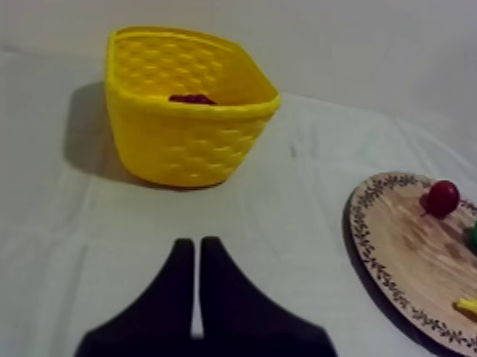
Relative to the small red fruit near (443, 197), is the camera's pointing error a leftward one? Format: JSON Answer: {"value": "yes"}
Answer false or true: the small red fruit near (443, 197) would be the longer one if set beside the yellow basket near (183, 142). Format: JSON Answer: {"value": "false"}
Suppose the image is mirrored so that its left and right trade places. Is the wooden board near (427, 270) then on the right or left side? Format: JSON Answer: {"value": "left"}
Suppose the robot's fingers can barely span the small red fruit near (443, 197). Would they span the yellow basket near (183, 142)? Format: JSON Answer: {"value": "no"}
